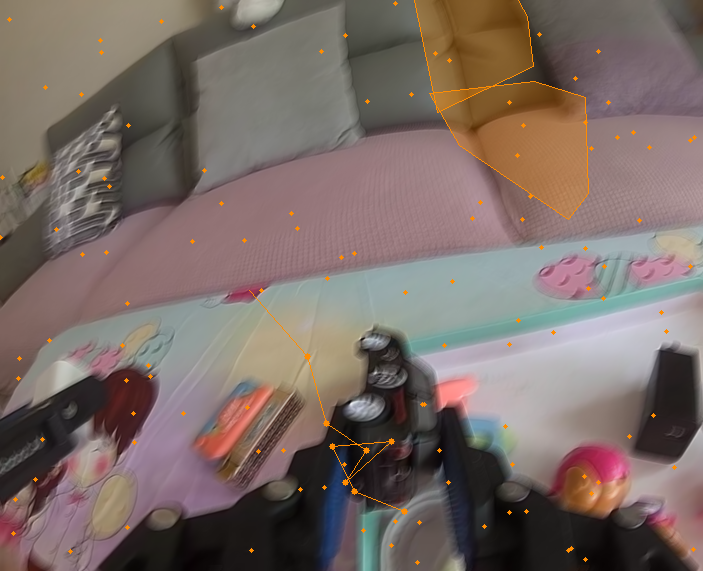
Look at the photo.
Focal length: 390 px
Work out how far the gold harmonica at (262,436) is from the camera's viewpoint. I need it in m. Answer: About 0.245 meters
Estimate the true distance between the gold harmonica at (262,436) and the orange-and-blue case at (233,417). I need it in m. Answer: About 0.032 meters
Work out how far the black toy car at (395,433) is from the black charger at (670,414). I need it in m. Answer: About 0.148 meters
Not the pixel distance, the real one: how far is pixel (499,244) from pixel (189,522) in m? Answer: About 0.419 meters
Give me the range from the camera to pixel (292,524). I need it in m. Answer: About 0.070 meters
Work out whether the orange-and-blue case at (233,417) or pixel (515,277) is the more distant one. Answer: Pixel (515,277)
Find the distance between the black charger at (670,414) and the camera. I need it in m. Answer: About 0.134 meters
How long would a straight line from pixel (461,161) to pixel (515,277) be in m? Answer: About 0.363 meters
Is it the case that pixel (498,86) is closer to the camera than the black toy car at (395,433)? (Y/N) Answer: N
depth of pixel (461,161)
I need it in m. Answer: About 0.613 meters
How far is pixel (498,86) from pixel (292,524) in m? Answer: About 0.927 meters
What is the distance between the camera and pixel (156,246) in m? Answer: About 0.686 meters
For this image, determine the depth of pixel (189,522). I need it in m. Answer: About 0.069 meters
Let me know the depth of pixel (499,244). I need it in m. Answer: About 0.421 meters
